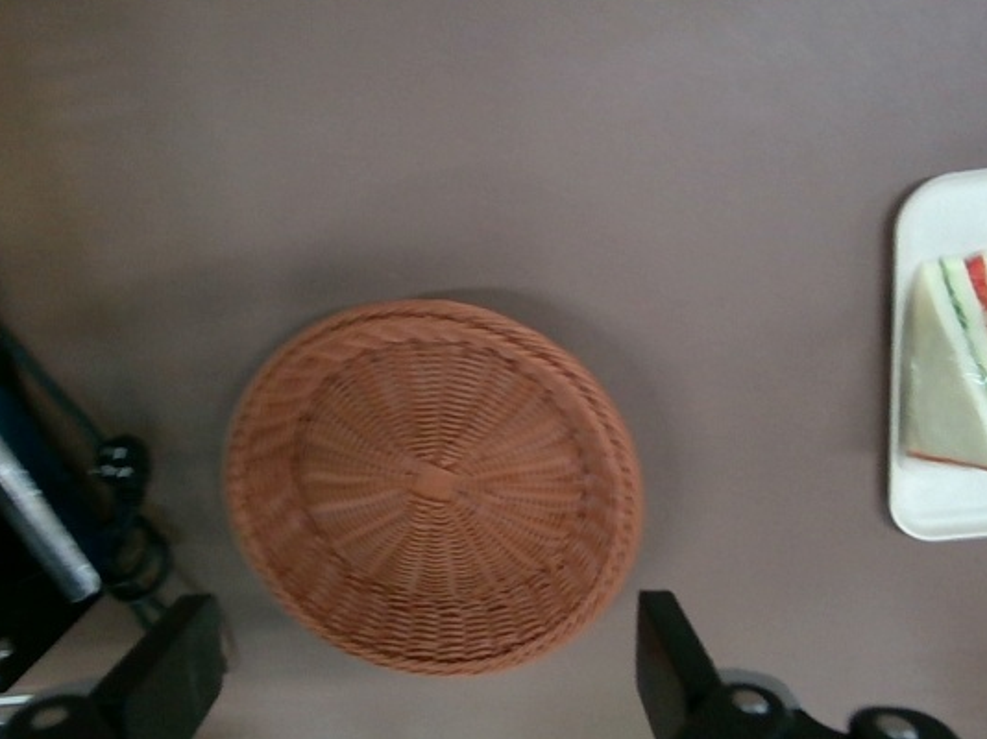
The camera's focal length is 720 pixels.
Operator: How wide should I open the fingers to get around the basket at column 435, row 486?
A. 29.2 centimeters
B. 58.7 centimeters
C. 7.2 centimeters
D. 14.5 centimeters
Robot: A. 29.2 centimeters
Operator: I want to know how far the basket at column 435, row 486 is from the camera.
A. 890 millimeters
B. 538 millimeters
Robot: B. 538 millimeters
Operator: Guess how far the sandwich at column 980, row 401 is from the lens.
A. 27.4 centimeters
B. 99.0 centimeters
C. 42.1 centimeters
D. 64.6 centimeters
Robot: C. 42.1 centimeters
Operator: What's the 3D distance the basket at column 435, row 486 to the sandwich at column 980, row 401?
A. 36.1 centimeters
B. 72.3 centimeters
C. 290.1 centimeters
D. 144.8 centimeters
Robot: A. 36.1 centimeters
